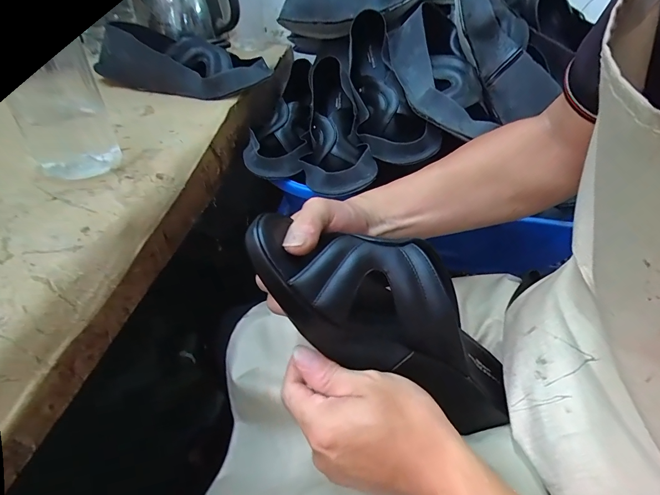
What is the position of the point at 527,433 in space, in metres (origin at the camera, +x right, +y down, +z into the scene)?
(0.132, 0.124, 0.234)

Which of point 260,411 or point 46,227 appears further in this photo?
point 260,411

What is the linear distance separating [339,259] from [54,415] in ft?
0.743

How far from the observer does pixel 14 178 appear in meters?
0.313

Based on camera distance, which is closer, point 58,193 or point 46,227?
point 46,227

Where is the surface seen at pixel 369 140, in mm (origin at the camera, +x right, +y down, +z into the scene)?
(51, -138, 454)

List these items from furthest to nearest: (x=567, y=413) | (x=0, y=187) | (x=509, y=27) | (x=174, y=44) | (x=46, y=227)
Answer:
1. (x=174, y=44)
2. (x=509, y=27)
3. (x=0, y=187)
4. (x=46, y=227)
5. (x=567, y=413)

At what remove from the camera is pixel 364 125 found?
1.515 ft

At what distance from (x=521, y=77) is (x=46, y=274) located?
50.7cm

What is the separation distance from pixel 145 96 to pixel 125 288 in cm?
30.6

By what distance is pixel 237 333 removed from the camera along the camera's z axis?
428 mm

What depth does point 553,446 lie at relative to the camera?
8.48 inches

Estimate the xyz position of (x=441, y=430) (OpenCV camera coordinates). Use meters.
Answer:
(0.069, 0.113, 0.217)

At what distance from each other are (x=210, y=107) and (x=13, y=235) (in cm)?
28.9

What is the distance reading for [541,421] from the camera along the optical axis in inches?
8.94

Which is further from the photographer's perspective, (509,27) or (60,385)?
(509,27)

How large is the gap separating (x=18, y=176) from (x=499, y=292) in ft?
1.559

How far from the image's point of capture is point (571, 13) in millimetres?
474

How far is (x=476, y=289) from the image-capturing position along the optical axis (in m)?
0.399

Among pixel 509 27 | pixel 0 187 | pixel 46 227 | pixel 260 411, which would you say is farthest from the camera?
pixel 509 27

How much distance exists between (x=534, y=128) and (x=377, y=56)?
287 millimetres

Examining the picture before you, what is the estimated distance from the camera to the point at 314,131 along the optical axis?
19.11 inches

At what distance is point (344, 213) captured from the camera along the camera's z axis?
0.986ft
